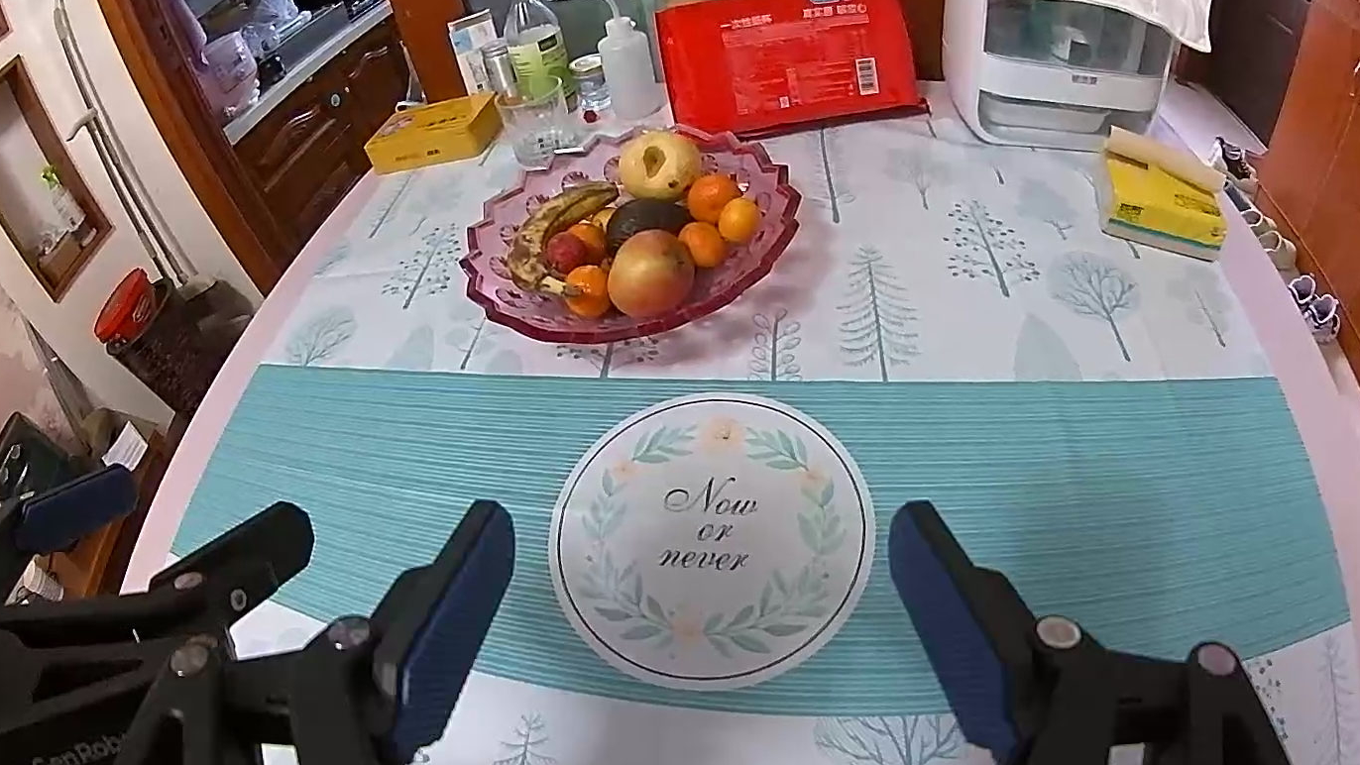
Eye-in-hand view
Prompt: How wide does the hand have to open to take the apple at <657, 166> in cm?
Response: 7.3 centimeters.

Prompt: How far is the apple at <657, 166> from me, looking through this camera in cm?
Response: 51.2 centimeters.

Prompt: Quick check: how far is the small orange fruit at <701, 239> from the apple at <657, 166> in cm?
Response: 8.5 centimeters.

